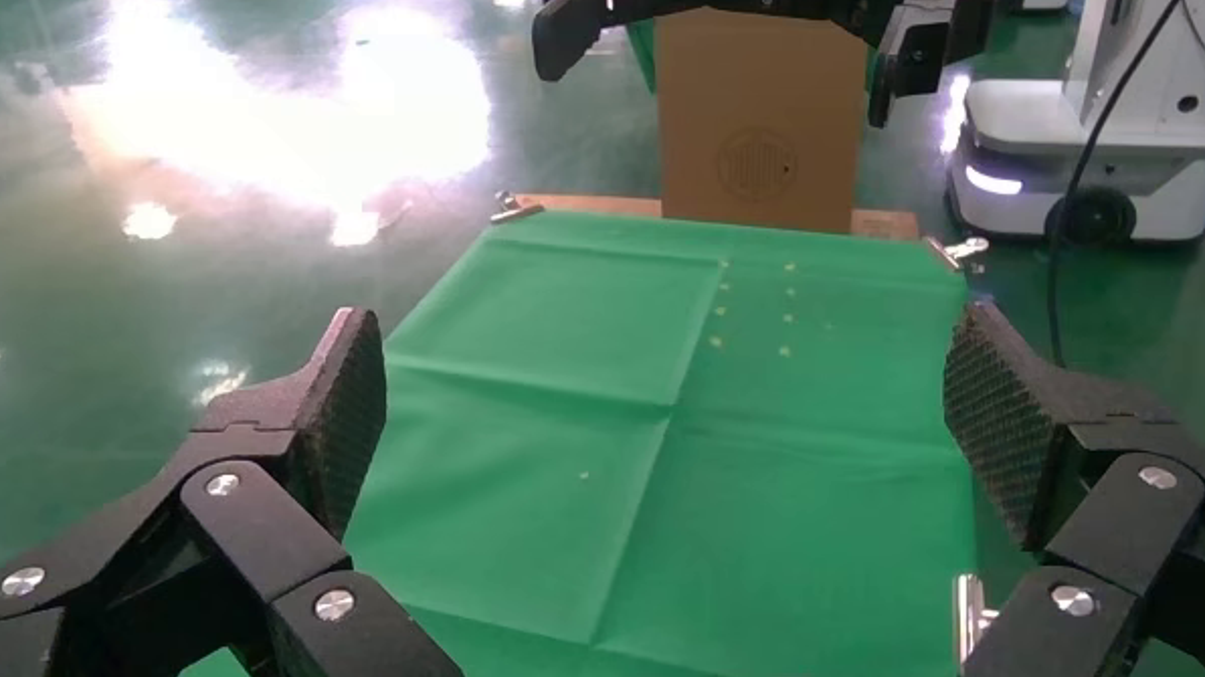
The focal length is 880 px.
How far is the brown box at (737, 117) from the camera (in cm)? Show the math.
Real size ≈ 40.7 cm
Edges: (657, 110), (863, 128)
Apparent size = sqrt((863 - 657)^2 + (128 - 110)^2) = 207 px
Distance from the camera = focal length * real size / apparent size = 880 * 40.7 / 207 = 173.0 cm
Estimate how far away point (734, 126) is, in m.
1.756
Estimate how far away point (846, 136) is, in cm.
174.4
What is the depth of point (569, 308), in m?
0.962
